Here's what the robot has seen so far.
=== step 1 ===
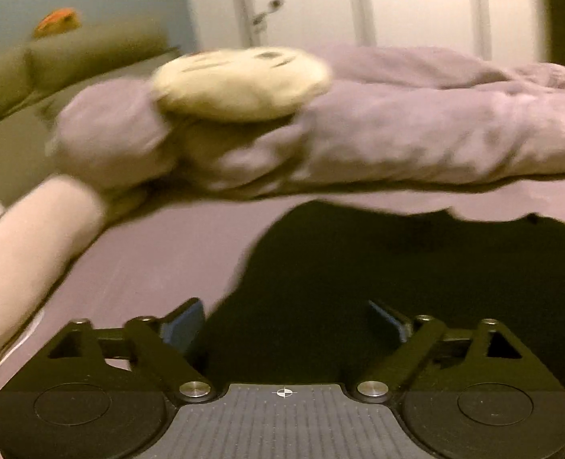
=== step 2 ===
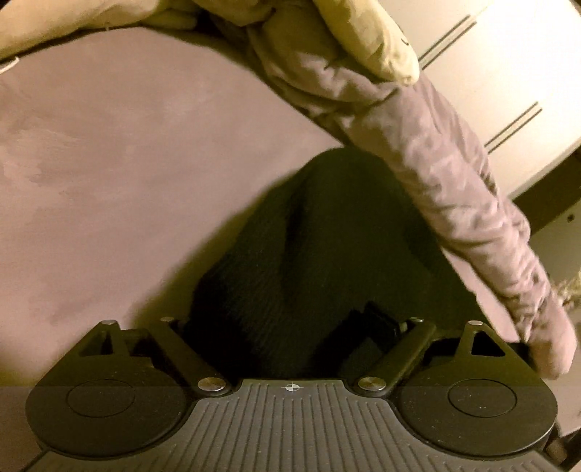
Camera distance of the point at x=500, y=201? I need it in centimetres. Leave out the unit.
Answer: 72.2
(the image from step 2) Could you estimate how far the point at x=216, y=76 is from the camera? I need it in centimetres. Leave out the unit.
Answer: 28.7
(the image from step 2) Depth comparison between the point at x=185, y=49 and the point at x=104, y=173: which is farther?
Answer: point at x=185, y=49
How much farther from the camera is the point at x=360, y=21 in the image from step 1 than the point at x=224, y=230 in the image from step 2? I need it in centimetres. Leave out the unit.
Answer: 136.5
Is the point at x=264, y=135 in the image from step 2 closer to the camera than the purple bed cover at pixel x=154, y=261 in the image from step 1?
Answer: yes
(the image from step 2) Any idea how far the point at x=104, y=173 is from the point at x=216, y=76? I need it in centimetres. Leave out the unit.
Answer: 22.1
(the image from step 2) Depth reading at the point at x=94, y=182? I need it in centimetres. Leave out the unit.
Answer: 13.2
